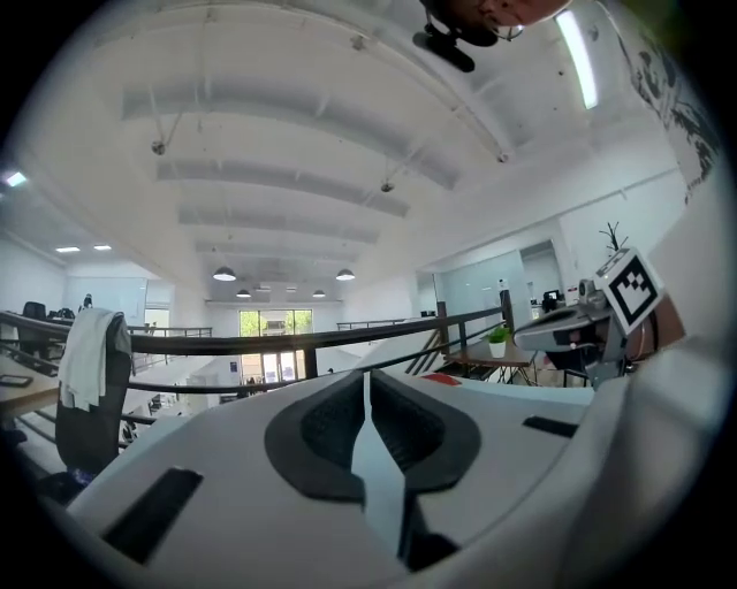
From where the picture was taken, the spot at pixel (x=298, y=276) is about 5.95 m away.
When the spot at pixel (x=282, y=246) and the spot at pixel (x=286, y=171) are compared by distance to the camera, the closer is the spot at pixel (x=286, y=171).
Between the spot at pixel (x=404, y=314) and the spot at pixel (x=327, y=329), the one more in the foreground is the spot at pixel (x=404, y=314).
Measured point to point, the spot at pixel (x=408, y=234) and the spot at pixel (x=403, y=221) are 0.45 m apart.
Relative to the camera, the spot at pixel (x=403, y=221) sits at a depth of 4.74 m.
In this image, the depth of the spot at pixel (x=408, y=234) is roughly 4.60 m.
